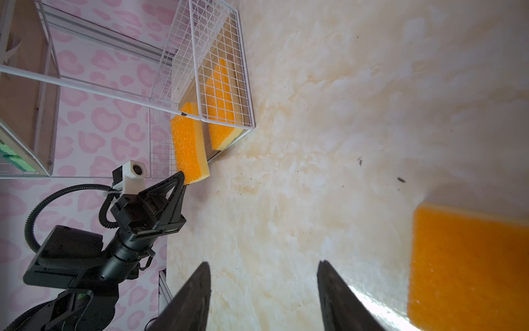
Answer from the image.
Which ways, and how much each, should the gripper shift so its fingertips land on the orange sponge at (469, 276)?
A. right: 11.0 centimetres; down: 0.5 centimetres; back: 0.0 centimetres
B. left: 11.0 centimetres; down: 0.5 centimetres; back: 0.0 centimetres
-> A.
